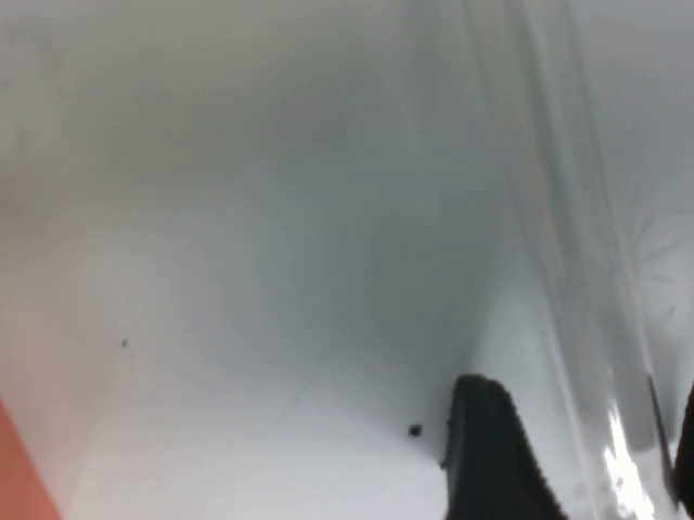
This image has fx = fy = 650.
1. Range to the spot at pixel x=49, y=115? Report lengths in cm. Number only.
9.8
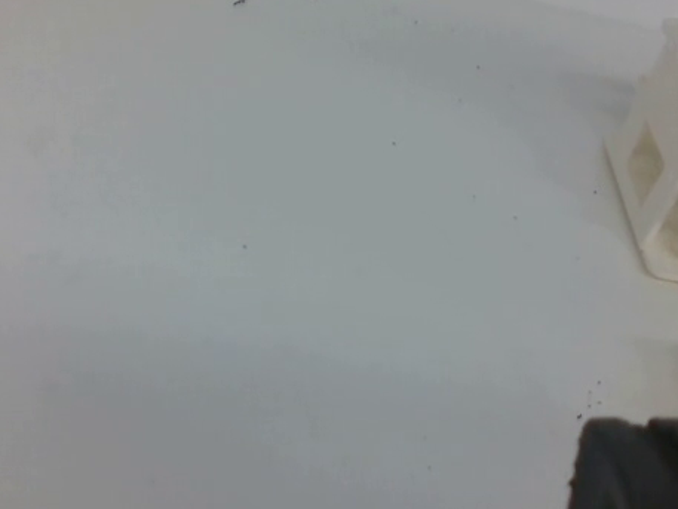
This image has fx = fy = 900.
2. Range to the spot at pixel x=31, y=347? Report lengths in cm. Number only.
30.8
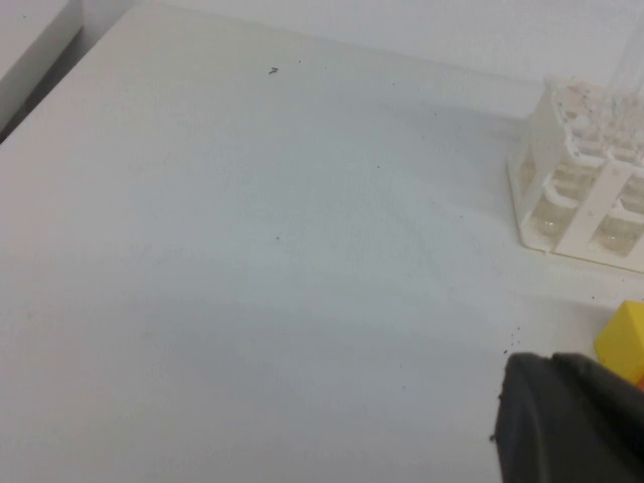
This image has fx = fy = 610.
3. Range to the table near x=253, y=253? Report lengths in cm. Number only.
35.7
